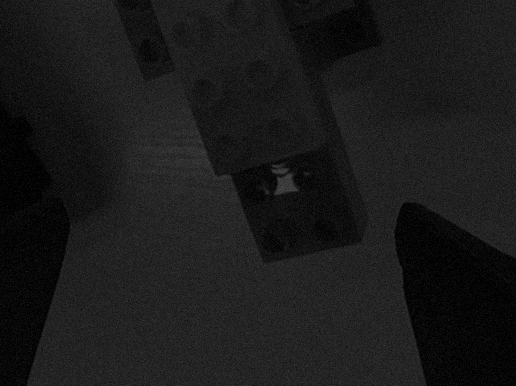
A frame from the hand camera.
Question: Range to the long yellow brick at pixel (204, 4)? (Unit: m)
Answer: 0.151 meters

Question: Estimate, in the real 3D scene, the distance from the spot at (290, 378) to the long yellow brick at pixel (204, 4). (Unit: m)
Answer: 0.210 meters

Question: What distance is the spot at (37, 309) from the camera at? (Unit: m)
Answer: 0.134 meters

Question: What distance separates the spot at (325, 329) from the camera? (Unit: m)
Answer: 0.287 meters

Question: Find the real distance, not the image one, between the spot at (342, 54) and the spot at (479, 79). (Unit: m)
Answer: 0.060 meters

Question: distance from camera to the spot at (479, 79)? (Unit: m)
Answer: 0.228 meters

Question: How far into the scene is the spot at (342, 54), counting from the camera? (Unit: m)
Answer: 0.209 meters

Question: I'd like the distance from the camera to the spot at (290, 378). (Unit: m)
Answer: 0.302 meters

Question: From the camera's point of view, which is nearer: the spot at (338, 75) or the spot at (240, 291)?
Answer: the spot at (338, 75)

